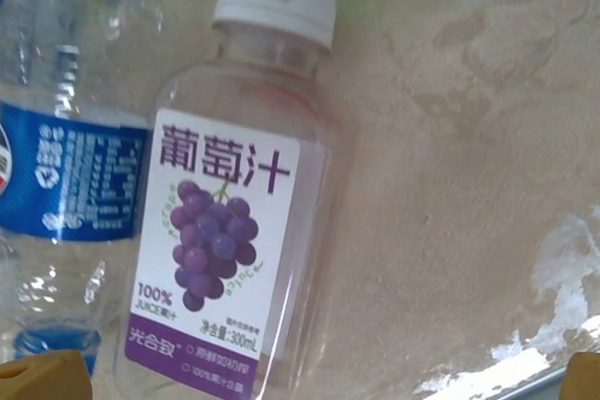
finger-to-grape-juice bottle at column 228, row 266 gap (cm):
7
